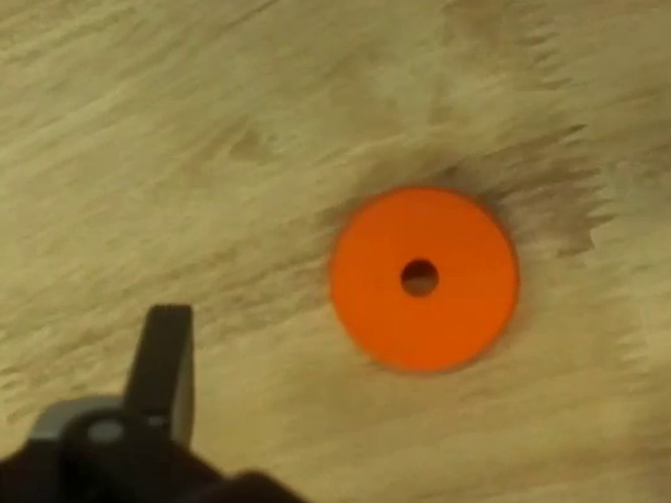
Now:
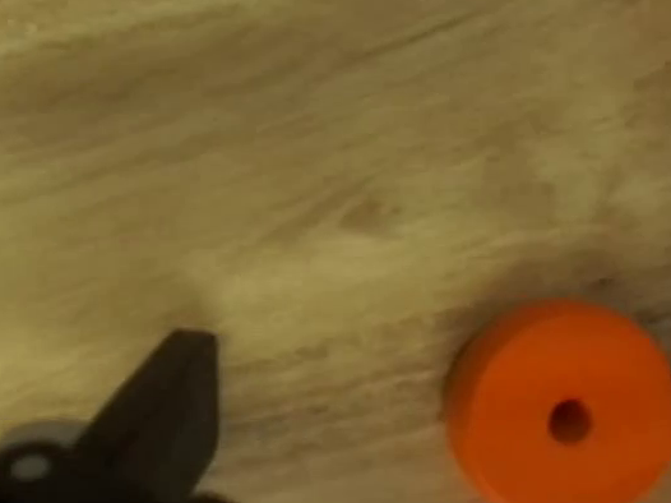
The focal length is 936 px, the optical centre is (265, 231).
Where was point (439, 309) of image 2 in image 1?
[317, 209]
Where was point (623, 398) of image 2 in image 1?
[459, 255]
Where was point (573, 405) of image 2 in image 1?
[420, 264]
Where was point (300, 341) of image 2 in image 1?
[213, 247]
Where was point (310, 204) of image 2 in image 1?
[205, 143]
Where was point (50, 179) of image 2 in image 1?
[22, 152]
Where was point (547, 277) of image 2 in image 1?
[401, 173]
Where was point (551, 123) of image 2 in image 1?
[381, 51]
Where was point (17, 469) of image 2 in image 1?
on the gripper
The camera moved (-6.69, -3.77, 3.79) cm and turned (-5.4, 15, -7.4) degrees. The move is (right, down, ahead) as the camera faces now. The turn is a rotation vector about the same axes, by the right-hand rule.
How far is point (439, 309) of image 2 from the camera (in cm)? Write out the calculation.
Same point in image 1: (317, 209)
Lens distortion: small
With the camera's turn undone = (317, 209) rotated by (5.4, -15, 7.4) degrees = (78, 110)
Shift in x = 78 - 439 = -361 px
Pixels from centre = 78 - 265 = -187 px
Depth = (focal length * move right - pixels from centre * move ahead) / shift = (936 * (-6.69) - (-187) * 3.79) / (-361) = (-6261.84 - (-708.73)) / (-361) = -5553.11 / (-361) = 15.4 cm
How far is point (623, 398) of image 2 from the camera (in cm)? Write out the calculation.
Same point in image 1: (459, 255)
Lens distortion: small
With the camera's turn undone = (459, 255) rotated by (5.4, -15, 7.4) degrees = (213, 175)
Shift in x = 213 - 623 = -410 px
Pixels from centre = 213 - 265 = -52 px
Depth = (focal length * move right - pixels from centre * move ahead) / shift = (936 * (-6.69) - (-52) * 3.79) / (-410) = (-6261.84 - (-197.08)) / (-410) = -6064.76 / (-410) = 14.8 cm
